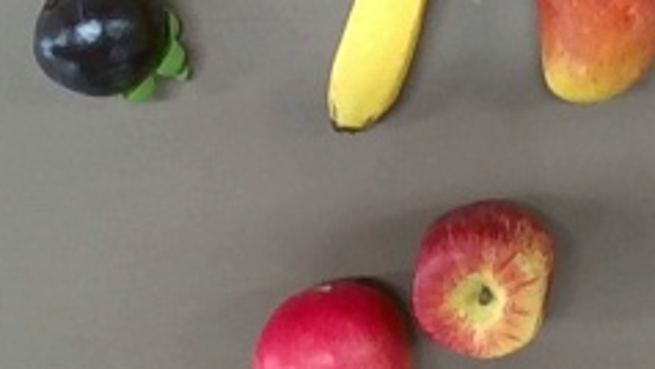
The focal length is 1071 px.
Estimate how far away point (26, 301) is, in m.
0.567
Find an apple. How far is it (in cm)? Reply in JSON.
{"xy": [488, 279], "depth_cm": 48.4}
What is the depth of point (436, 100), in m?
0.532
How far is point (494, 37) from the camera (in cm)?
52.4
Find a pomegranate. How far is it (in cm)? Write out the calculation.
Position in the image: (331, 364)
Endpoints: (252, 364), (413, 364)
Span in the image = 413 − 252 = 161 px
True span ≈ 7.7 cm
Depth = focal length × true span ÷ span in the image = 1071 × 7.7 ÷ 161 = 51.2 cm
